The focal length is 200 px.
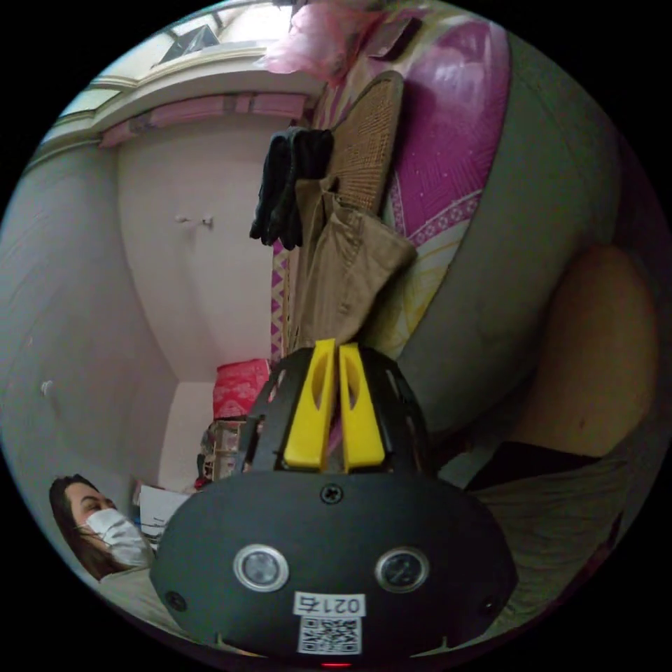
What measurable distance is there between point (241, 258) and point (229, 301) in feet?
1.990

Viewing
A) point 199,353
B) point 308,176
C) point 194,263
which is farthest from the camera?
point 199,353

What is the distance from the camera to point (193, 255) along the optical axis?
1.731m

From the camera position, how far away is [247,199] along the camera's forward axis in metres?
1.482

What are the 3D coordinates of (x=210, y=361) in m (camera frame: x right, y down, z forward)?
(-2.153, 0.315, 2.940)

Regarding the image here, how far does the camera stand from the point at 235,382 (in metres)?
2.894

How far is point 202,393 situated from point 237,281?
2439 millimetres

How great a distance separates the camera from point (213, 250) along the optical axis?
1.768 metres

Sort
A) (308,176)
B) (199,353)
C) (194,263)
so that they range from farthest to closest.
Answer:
(199,353), (194,263), (308,176)

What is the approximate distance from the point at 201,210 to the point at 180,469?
11.811ft

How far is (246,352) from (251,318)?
0.704 m

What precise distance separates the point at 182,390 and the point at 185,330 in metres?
1.505

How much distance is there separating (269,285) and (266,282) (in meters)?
0.056

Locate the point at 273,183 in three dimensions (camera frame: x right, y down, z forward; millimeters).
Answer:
(-173, -421, 412)

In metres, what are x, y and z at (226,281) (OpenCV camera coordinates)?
(-1.311, -0.721, 2.055)

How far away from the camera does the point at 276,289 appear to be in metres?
2.275

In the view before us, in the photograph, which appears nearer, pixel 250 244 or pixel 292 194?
pixel 292 194

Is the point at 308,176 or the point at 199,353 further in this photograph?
the point at 199,353

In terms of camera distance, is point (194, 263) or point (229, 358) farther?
point (229, 358)

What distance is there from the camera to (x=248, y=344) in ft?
9.247

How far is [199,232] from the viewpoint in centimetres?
158.6

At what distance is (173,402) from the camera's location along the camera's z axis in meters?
2.864

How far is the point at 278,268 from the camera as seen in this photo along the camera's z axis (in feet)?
6.834
